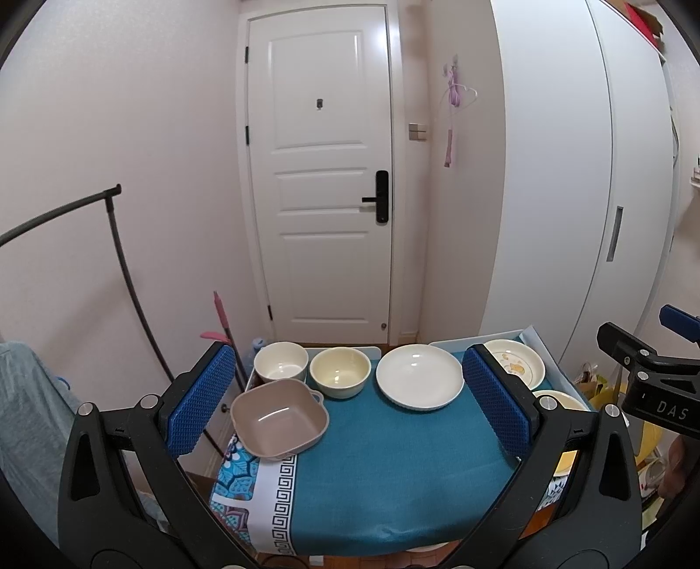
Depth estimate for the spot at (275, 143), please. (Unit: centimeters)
123 centimeters
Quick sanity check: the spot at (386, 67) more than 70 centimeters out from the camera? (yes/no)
Yes
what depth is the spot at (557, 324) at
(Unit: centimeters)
65 centimeters
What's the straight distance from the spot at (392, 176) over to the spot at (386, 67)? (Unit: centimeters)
61 centimeters
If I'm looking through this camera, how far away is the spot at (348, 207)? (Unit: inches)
53 inches
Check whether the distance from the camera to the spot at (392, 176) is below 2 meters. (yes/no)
Yes
